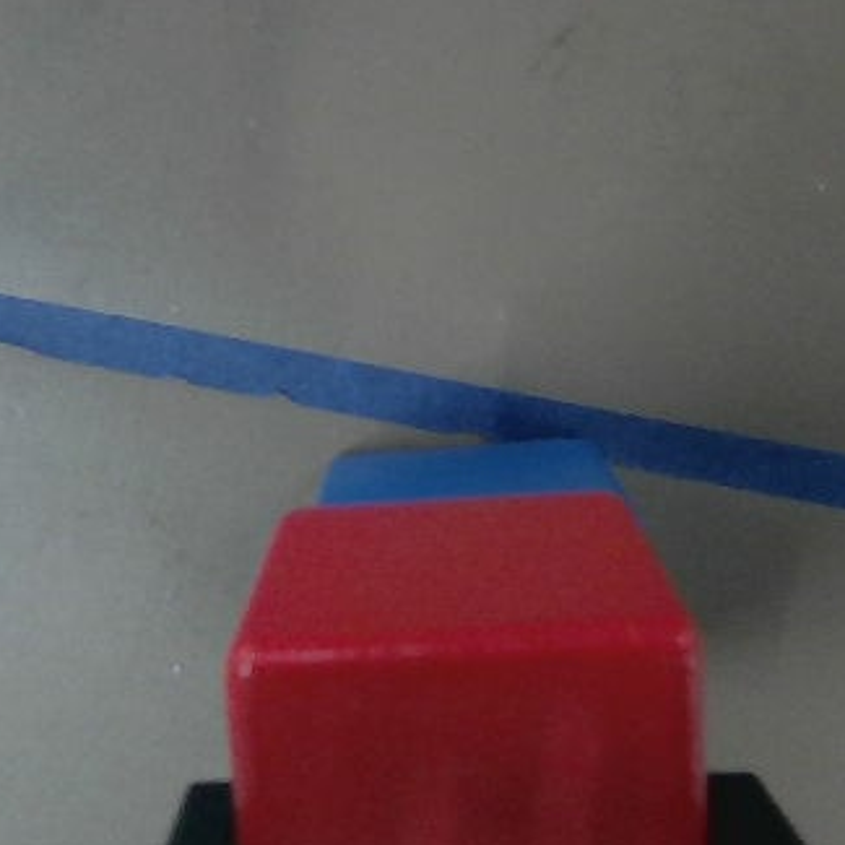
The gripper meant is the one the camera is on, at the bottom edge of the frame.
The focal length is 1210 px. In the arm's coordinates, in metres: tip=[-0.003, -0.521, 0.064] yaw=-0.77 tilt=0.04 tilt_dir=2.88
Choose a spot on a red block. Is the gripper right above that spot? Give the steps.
Red block: pixel (469, 778)
Where the gripper would land: (468, 838)
Offset right in the picture ≈ 0.000 m
Offset up in the picture ≈ 0.021 m
Picture right, in the arm's axes = (cos(yaw), sin(yaw)) = (cos(-0.77), sin(-0.77)) = (0.718, -0.696)
Picture up, in the arm's axes = (-sin(yaw), cos(yaw)) = (0.696, 0.718)
Move = offset right · picture right + offset up · picture up = 0.000 · (0.718, -0.696) + 0.021 · (0.696, 0.718) = (0.015, 0.015) m
Goal = tip + move = (-0.003, -0.521) + (0.015, 0.015) = (0.012, -0.506) m
Length of the move = √(0.015² + 0.015²) = 0.021 m
Lined up (within 0.02 m)? 0.021 ≥ 0.02, so no
